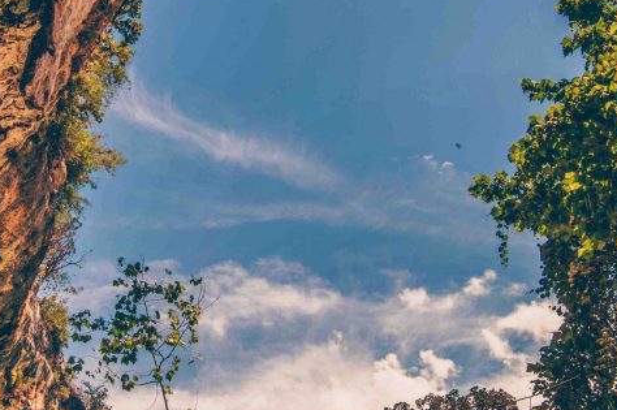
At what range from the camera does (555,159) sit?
9.40 metres

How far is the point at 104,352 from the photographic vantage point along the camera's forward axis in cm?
1365

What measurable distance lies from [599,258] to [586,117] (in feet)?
18.5

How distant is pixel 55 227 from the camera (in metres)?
15.6

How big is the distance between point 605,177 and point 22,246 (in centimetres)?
1208

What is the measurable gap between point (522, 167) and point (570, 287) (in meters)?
5.29

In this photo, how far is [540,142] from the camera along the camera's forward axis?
9624 millimetres

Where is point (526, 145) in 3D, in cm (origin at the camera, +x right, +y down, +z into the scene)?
(333, -100, 988)

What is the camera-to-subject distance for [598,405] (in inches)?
485

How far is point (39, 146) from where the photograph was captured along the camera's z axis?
13347 mm

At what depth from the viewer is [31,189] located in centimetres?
1343

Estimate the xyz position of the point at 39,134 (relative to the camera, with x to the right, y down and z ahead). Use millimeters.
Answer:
(-6523, -1705, 13250)

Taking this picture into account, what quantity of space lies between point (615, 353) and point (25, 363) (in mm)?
13819

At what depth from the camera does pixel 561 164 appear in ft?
28.5

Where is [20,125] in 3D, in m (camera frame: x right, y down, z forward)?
(-6.21, -1.71, 11.70)

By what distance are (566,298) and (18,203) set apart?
41.1ft

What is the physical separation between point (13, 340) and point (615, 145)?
43.8 ft

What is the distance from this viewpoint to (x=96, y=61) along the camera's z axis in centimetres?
1746
